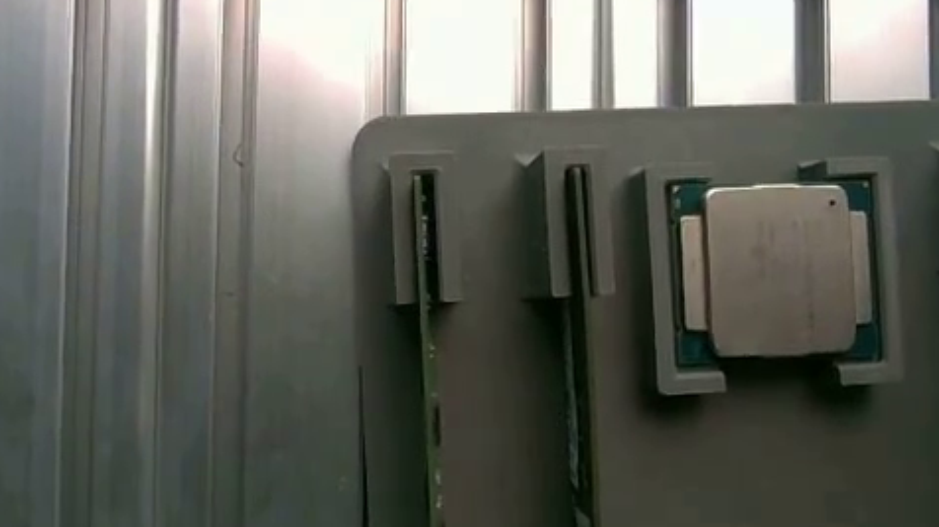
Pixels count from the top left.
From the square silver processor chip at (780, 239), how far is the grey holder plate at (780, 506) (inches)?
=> 2.8 inches.
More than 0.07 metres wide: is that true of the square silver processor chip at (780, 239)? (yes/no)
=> No.
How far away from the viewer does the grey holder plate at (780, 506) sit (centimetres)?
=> 20.5 centimetres.
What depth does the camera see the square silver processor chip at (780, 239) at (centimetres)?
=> 19.3 centimetres.
